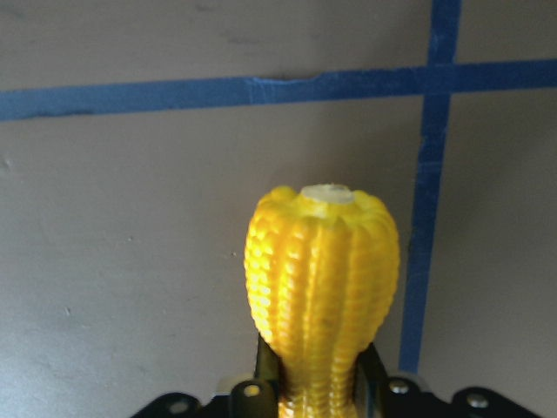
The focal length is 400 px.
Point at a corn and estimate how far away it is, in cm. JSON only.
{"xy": [322, 259], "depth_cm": 11.7}
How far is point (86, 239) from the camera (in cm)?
16.0
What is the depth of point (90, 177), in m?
0.149
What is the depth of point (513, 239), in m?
0.170
